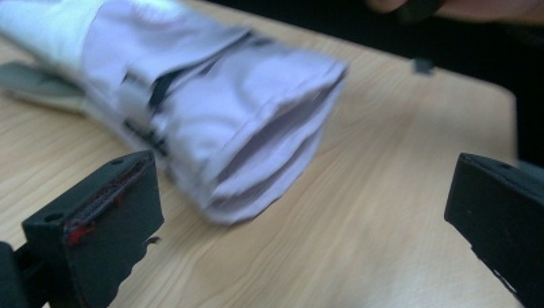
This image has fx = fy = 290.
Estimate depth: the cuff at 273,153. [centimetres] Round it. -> 16
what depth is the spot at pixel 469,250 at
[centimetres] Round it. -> 16
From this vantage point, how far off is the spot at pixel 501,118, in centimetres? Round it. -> 28
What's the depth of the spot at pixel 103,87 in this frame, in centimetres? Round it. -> 17
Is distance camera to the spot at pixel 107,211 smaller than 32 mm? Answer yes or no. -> No
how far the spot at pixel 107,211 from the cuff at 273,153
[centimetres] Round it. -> 10
